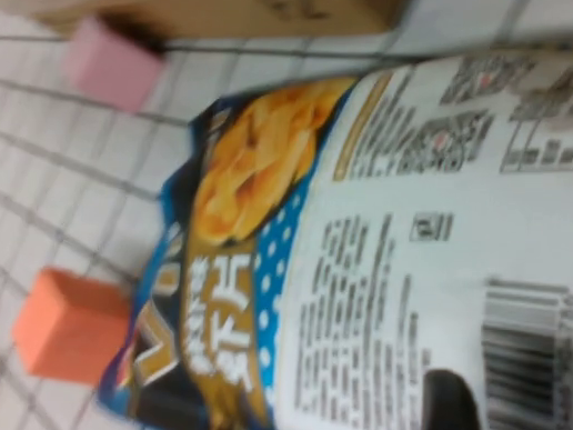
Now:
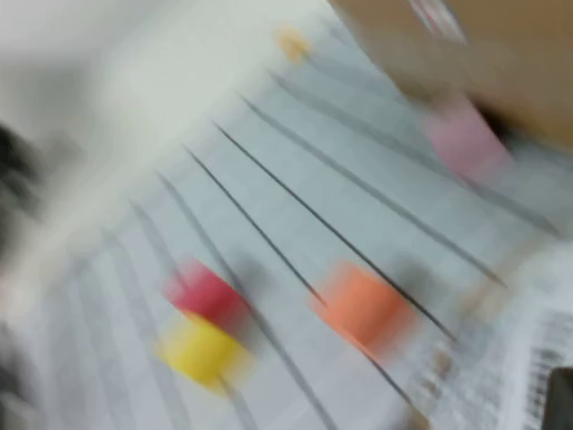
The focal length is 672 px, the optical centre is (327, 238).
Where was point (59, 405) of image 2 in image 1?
out of view
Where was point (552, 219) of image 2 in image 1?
hidden
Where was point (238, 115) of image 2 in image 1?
out of view
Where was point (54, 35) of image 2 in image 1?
out of view
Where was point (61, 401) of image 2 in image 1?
out of view
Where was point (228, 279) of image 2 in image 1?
out of view
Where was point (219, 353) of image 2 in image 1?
out of view
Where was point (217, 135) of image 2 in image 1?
out of view
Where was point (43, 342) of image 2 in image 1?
out of view
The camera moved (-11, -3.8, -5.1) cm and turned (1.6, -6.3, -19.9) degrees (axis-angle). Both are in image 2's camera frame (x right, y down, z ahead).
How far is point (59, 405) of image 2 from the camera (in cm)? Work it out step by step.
Same point in image 1: out of view, so can't triangulate
Depth by eye ≈ 52.8 cm
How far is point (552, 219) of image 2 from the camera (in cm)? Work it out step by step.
Same point in image 1: hidden, so can't triangulate
Depth by eye ≈ 35.6 cm
